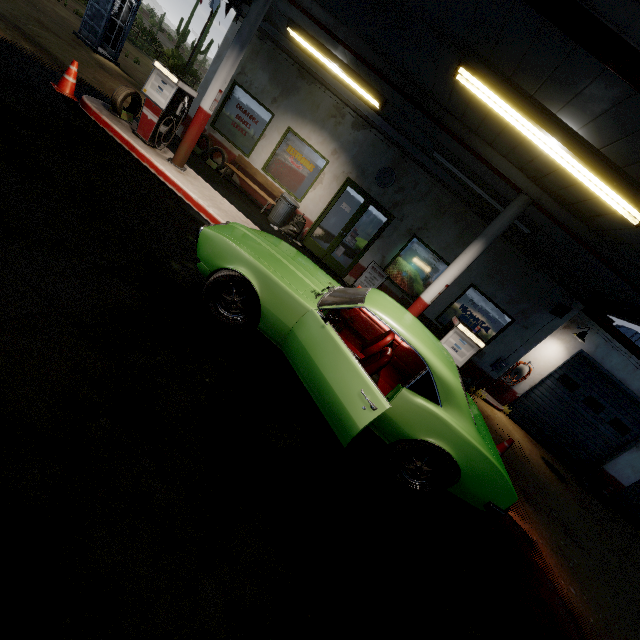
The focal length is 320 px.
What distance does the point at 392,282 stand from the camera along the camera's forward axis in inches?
407

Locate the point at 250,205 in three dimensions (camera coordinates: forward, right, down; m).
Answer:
(10.15, -2.20, -3.63)

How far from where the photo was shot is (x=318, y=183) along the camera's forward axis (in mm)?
10242

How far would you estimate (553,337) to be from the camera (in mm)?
10352

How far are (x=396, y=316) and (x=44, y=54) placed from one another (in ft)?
36.2

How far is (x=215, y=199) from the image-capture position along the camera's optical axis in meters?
7.40

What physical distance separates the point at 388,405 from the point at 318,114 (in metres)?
9.80

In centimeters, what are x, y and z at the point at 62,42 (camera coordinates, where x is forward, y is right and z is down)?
(1027, -826, -890)

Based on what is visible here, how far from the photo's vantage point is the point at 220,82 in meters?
6.68

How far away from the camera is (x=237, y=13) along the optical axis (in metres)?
9.35

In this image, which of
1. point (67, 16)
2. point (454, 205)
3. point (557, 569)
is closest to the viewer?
point (557, 569)

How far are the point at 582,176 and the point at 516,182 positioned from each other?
69.8 inches

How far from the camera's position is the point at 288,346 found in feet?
12.5

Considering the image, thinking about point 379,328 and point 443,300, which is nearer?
point 379,328

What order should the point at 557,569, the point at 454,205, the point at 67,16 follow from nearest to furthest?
1. the point at 557,569
2. the point at 454,205
3. the point at 67,16

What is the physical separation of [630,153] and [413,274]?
6.85 metres

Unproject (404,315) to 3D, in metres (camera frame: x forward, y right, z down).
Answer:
(4.29, 1.13, -0.06)

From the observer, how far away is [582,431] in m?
10.9

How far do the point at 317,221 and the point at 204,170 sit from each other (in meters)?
3.77

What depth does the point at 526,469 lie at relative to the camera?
7.91 m

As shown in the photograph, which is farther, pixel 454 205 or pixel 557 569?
pixel 454 205

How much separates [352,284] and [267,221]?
3338mm

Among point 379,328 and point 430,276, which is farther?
point 430,276
